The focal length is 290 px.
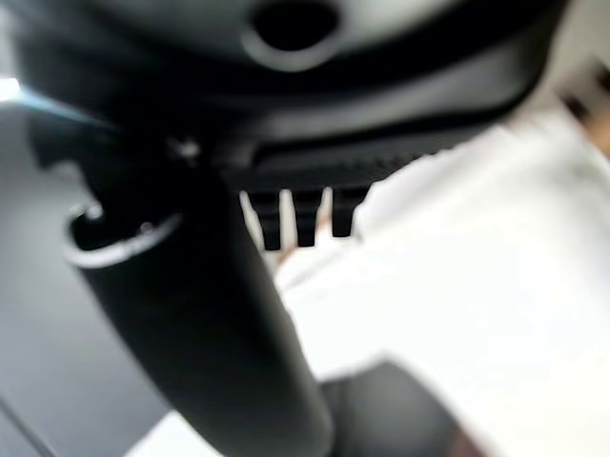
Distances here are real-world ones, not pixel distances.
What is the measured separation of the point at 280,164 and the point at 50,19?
44mm

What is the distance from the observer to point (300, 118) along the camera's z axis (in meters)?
0.059

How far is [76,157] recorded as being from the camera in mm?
58

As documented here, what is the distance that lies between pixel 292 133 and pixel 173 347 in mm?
62

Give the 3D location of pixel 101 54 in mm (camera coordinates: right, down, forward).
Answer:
(-34, -30, 47)

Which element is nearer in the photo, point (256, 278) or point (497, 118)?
point (497, 118)

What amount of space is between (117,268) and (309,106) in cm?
5.5

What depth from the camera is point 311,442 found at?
0.348ft

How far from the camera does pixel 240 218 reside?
0.260ft

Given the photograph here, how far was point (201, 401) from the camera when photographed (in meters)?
0.086

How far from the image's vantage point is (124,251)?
0.064 m

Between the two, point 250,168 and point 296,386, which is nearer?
point 250,168

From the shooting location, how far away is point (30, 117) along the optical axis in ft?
0.173

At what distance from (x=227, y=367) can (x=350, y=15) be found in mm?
87

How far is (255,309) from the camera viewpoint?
0.086 metres

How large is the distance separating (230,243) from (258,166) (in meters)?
0.022

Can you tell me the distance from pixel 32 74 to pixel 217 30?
0.032 m

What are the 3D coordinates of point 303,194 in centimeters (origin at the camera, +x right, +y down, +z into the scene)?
(-0.1, -1.7, 11.3)

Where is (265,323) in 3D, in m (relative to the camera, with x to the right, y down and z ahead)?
(-0.012, 0.026, 0.089)

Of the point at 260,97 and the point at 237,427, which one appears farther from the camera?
the point at 237,427

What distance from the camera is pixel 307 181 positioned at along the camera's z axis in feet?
0.261
